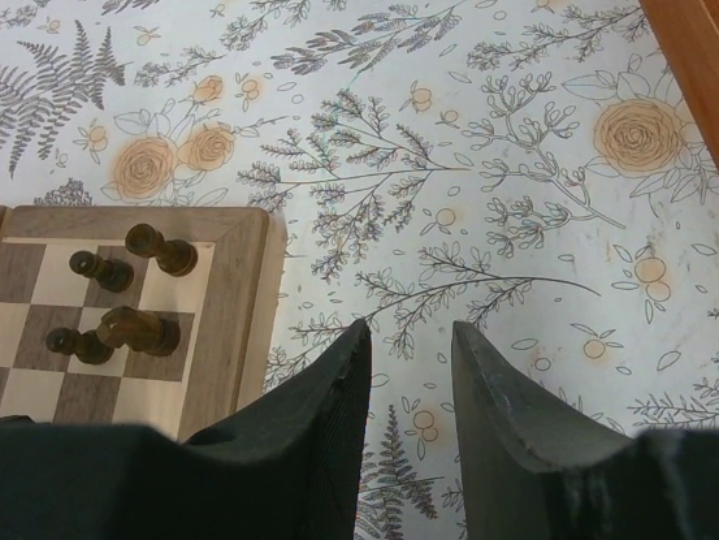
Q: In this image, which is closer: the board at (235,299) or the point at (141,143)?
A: board at (235,299)
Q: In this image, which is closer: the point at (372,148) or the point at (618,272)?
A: point at (618,272)
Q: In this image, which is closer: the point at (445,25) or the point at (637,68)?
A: point at (637,68)
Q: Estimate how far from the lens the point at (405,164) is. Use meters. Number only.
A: 0.280
